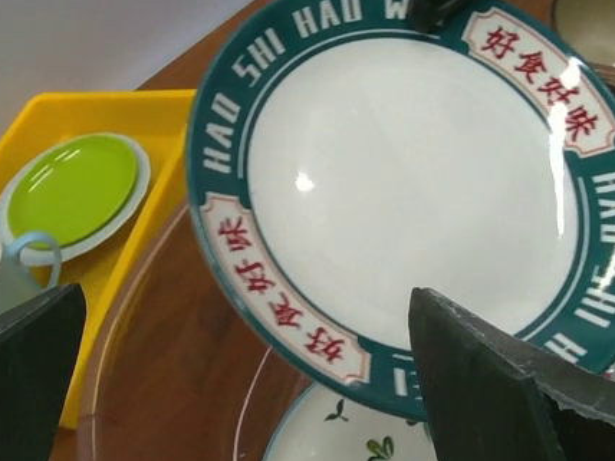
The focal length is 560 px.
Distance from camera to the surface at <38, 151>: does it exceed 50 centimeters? yep
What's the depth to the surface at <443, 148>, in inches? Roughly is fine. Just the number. 10
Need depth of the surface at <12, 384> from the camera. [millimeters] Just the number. 105
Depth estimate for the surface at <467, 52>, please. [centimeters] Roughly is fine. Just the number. 27
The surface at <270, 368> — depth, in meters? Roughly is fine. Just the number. 0.46
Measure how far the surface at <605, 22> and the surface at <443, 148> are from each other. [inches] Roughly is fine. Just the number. 13
